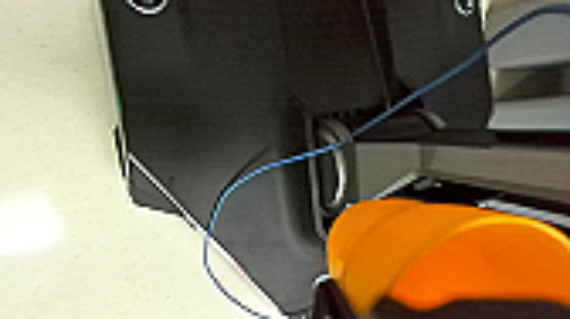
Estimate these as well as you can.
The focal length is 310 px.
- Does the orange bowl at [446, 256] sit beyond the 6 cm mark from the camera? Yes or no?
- Yes.
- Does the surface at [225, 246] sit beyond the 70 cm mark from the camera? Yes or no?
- No.
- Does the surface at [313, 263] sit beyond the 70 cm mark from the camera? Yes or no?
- No.
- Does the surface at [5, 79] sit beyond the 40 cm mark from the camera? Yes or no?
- Yes.
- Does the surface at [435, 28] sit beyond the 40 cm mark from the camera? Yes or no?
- Yes.
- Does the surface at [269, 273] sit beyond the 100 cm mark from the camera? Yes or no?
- No.
